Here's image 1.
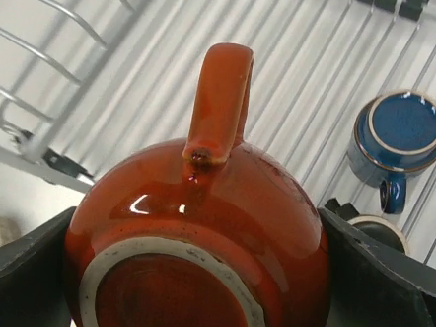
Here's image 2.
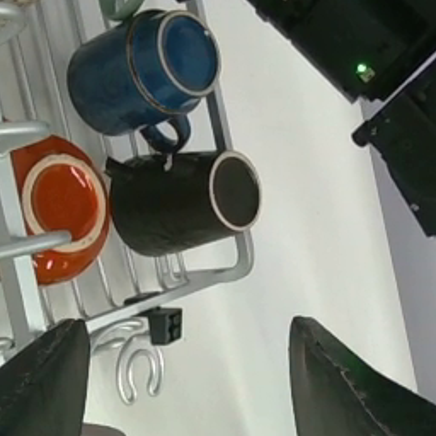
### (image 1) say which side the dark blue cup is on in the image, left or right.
right

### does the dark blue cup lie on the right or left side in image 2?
left

